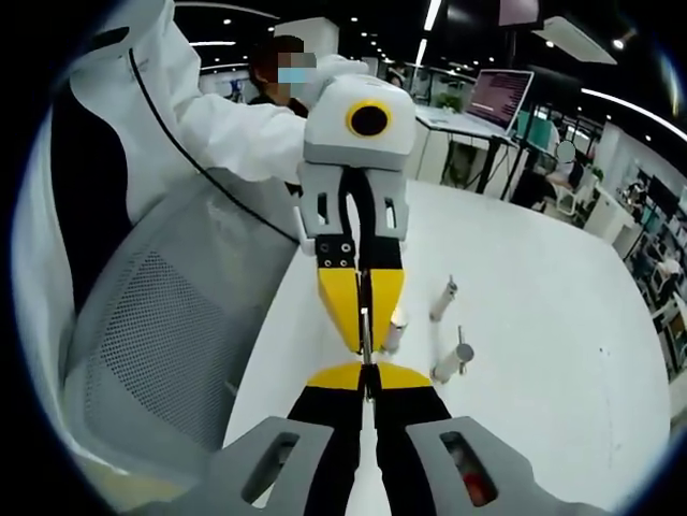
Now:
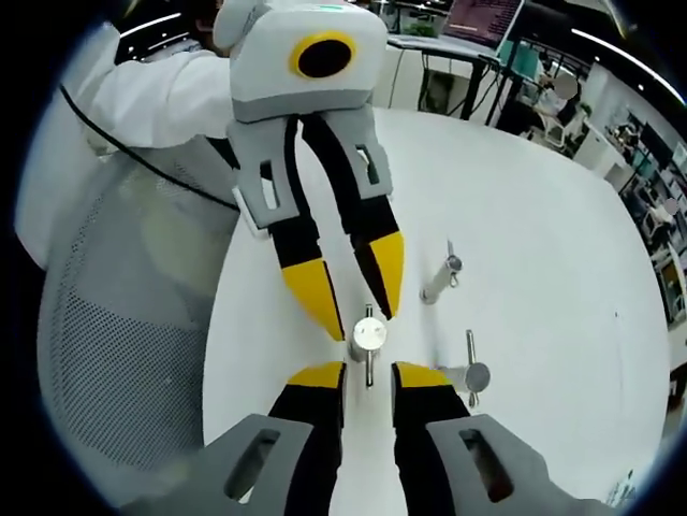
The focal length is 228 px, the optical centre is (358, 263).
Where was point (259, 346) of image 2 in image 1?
[307, 339]
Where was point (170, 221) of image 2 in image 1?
[246, 239]
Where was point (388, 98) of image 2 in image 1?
[415, 171]
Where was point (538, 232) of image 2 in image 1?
[527, 282]
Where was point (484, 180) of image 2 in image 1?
[486, 243]
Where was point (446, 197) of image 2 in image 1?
[453, 254]
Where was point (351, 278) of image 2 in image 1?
hidden
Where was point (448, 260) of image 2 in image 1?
[448, 285]
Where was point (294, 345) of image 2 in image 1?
[335, 341]
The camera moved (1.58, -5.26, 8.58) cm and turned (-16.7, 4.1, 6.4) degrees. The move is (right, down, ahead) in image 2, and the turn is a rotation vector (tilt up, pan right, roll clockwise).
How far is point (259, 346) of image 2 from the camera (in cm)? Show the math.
Same point in image 1: (307, 339)
Lens distortion: too large to triangulate
Depth ≈ 17.8 cm
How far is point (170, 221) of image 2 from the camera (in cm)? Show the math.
Same point in image 1: (246, 239)
Lens distortion: too large to triangulate
Depth ≈ 18.2 cm
